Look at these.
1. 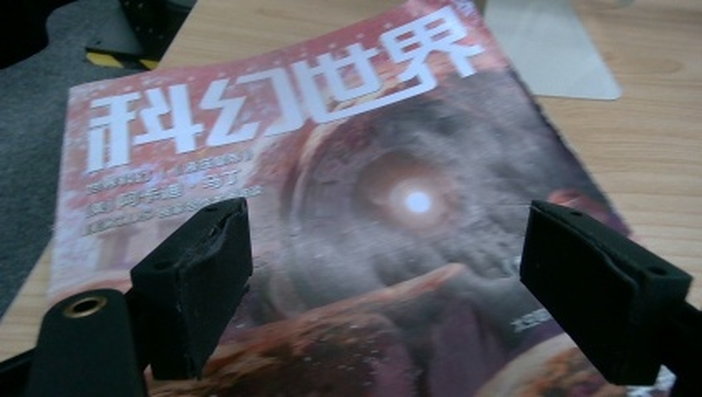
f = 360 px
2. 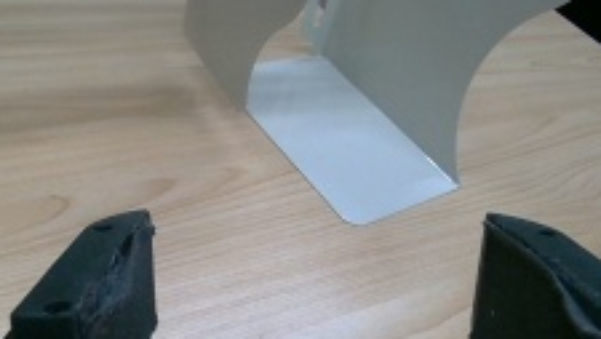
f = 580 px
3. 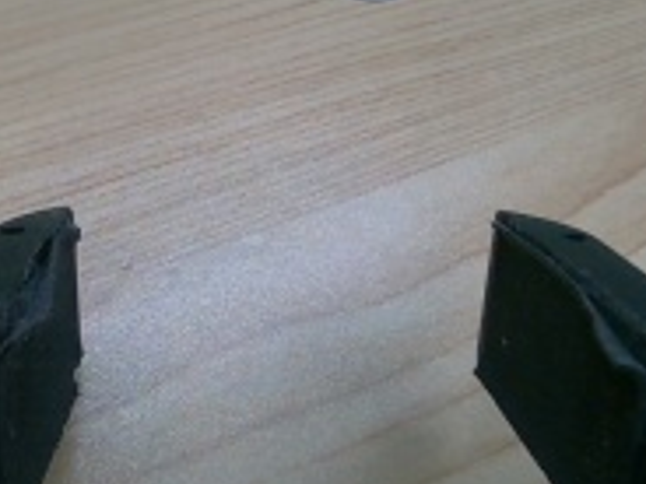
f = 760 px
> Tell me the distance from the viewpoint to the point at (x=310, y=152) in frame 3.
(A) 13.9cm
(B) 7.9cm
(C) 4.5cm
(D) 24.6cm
(A) 13.9cm
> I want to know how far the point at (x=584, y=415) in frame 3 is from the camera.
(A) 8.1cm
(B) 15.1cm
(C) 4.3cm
(A) 8.1cm
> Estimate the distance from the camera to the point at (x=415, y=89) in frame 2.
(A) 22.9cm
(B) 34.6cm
(B) 34.6cm
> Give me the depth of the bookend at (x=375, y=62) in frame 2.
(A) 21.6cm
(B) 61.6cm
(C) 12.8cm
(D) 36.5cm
(D) 36.5cm
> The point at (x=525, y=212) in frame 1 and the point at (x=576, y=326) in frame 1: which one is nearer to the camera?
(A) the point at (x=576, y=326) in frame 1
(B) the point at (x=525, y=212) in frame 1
(A) the point at (x=576, y=326) in frame 1
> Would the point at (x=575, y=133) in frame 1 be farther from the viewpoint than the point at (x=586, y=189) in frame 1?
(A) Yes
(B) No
(A) Yes
